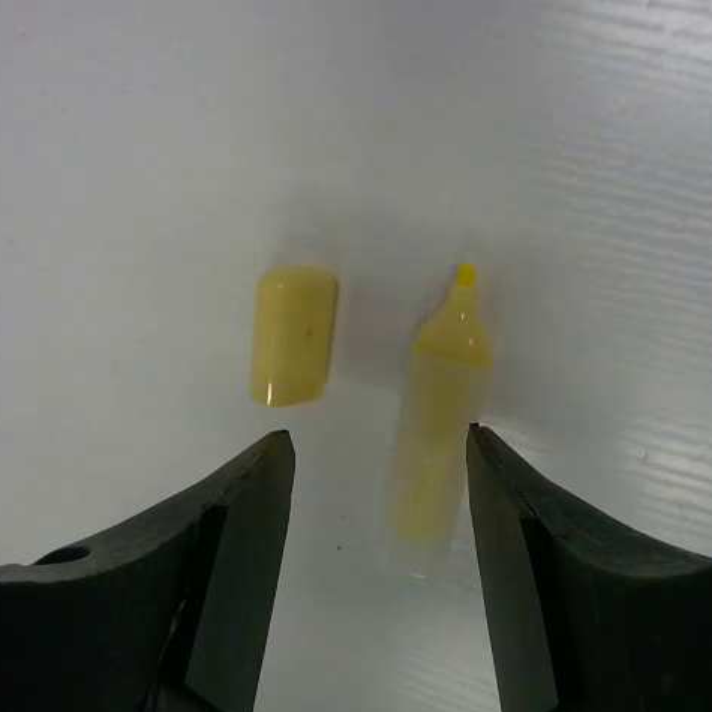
[INFO] the yellow marker at pixel (448, 373) fingertip range: 3.1 centimeters
